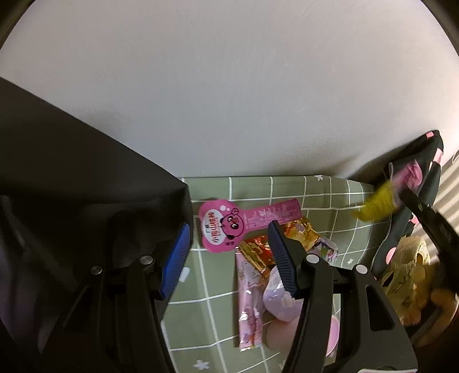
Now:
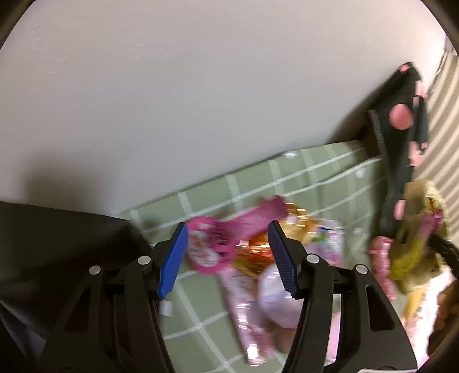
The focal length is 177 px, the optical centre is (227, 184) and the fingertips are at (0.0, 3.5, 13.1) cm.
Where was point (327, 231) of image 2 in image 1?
[327, 249]
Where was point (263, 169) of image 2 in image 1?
[296, 182]
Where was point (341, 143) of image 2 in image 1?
[359, 183]
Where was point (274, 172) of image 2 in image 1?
[304, 188]
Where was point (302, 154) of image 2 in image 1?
[328, 181]
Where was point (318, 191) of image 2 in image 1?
[330, 215]
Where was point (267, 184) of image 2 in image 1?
[296, 195]
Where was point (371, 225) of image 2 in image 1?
[365, 259]
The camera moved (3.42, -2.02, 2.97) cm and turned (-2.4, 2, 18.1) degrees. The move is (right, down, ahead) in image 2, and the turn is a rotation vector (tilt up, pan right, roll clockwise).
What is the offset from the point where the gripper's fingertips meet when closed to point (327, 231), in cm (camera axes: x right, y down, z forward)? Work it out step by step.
Same point in image 1: (327, 249)
Lens distortion: large, but it mostly cancels out here
Without the rotation = (327, 249) rotated by (2.4, -2, -18.1) degrees = (332, 208)
Parallax in y = 208 − 231 = -23 px
Pixels from centre = 208 − 184 = 24 px
Depth = (focal length × move down − pixels from centre × move ahead) / parallax = (177 × (-2.02) − 24 × 2.97) / (-23) = (-357.54 − 71.28) / (-23) = -428.82 / (-23) = 18.6 cm
Right of the camera ≈ 12.3 cm
Down from the camera ≈ 5.8 cm
From the fingertips = (right, down, depth) − fingertips = (12.3, 5.8, 18.6) − (0.0, 3.5, 13.1) = (12.3, 2.3, 5.5) cm
Is that point where the fingertips would close? no
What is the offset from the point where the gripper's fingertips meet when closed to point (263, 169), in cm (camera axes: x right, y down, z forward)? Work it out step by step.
Same point in image 1: (296, 182)
Lens distortion: too large to triangulate
Estimated depth ≈ 17.0 cm
Right of the camera = (x − centre x) × depth / focal length = (263 − 227) × 17.0 / 177 = 3.5 cm
Down from the camera = (y − centre y) × depth / focal length = (169 − 184) × 17.0 / 177 = -1.4 cm
From the fingertips = (right, down, depth) − fingertips = (3.5, -1.4, 17.0) − (0.0, 3.5, 13.1) = (3.5, -4.9, 3.9) cm
Is that point where the fingertips would close? no
